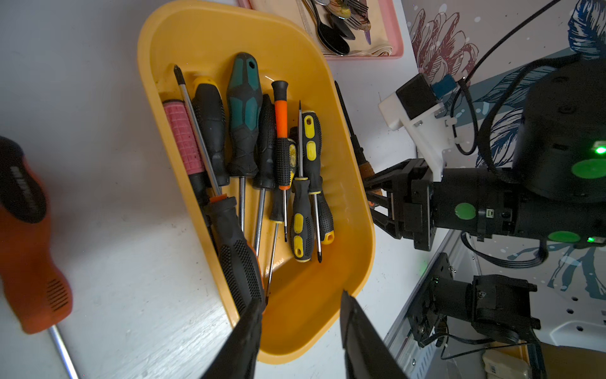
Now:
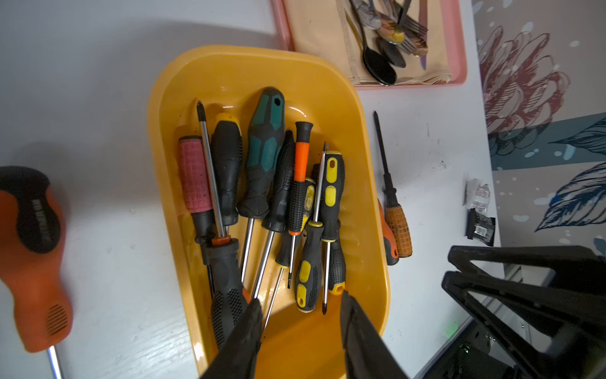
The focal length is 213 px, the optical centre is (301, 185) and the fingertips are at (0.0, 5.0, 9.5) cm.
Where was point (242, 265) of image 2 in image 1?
[241, 224]
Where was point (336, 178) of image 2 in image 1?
[314, 133]
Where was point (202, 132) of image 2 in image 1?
[183, 95]
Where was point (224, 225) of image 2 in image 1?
[219, 184]
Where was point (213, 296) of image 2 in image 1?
[219, 251]
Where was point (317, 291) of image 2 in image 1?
[311, 240]
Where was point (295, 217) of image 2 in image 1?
[284, 171]
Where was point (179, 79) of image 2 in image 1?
[162, 34]
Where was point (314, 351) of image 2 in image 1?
[317, 292]
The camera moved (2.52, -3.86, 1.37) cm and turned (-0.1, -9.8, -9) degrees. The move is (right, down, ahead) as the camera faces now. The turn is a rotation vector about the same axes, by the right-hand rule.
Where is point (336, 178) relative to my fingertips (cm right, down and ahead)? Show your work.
Same point in image 1: (314, 133)
Lens distortion: small, but non-square pixels can throw off triangulation
Depth by eye ≈ 20.1 cm
Right of the camera = (x − centre x) × depth ÷ focal length = (336 − 301) × 20.1 ÷ 213 = 3.3 cm
Down from the camera = (y − centre y) × depth ÷ focal length = (178 − 185) × 20.1 ÷ 213 = -0.7 cm
Offset = (right, down, depth) − fingertips = (3.3, -0.7, 20.1) − (0.0, 5.0, 9.5) = (3.3, -5.7, 10.6) cm
Between the fingers? no
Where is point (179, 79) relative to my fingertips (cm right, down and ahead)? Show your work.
Same point in image 1: (162, 34)
Lens distortion: small
Without the rotation = (162, 34) rotated by (0.1, 9.8, 9) degrees = (231, 30)
Disparity in x = 231 − 179 = 52 px
Pixels from centre = 231 − 301 = -70 px
Depth = (focal length × move right − pixels from centre × move ahead) ÷ disparity = (213 × 2.52 − (-70) × 1.37) ÷ 52 = (536.76 − (-95.9)) ÷ 52 = 632.66 ÷ 52 = 12.2 cm
Right of the camera ≈ -7.0 cm
Down from the camera ≈ -5.7 cm
Offset = (right, down, depth) − fingertips = (-7.0, -5.7, 12.2) − (0.0, 5.0, 9.5) = (-7.0, -10.7, 2.7) cm
Between the fingers? no
